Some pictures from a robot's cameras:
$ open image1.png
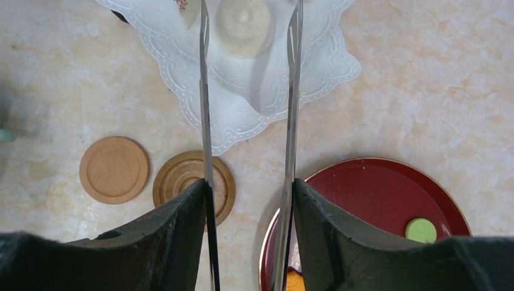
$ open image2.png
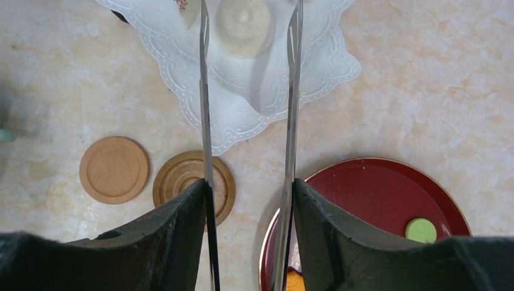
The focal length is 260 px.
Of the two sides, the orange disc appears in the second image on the left.
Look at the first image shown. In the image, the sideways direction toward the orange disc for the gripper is left.
